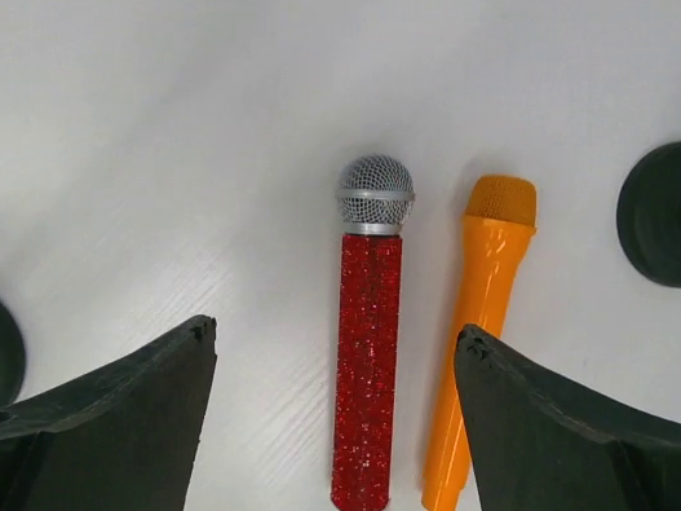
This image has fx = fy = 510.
Input: Is the red glitter microphone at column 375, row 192 positioned to the left or right of the gripper in this frame?
Output: Right
Input: Work out how far the red glitter microphone is from the camera's viewpoint. Roughly is fine.
Output: Around 0.30 m
